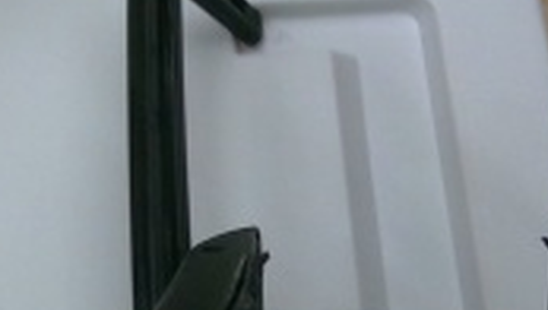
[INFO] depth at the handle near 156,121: 6 inches
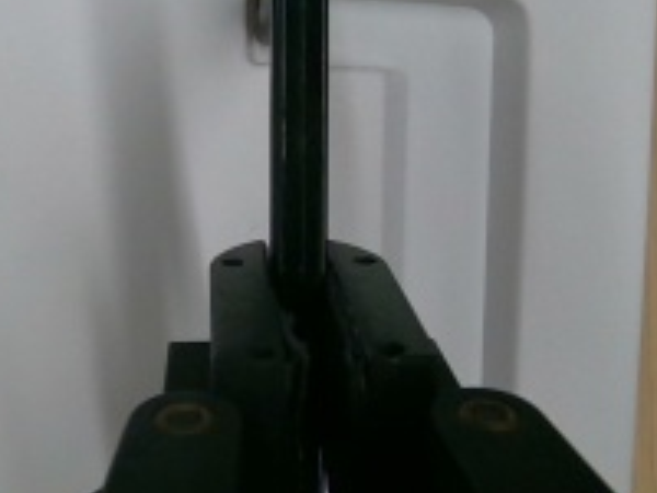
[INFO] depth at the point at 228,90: 10 inches
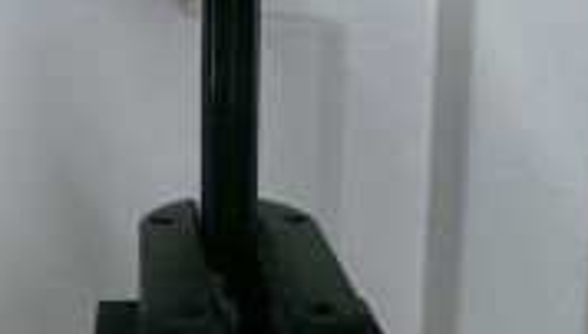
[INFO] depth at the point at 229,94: 3 inches
